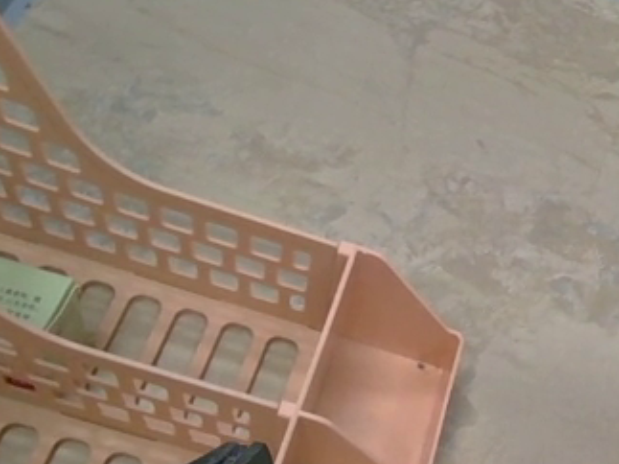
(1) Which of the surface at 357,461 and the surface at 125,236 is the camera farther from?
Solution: The surface at 125,236.
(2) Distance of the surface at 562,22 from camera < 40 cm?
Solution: No.
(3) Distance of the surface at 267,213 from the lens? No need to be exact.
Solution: Approx. 49 cm.
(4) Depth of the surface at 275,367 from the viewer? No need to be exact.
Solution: Approx. 43 cm.
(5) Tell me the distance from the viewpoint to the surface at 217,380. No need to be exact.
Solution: Approx. 43 cm.
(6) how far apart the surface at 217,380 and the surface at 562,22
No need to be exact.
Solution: Approx. 37 cm.
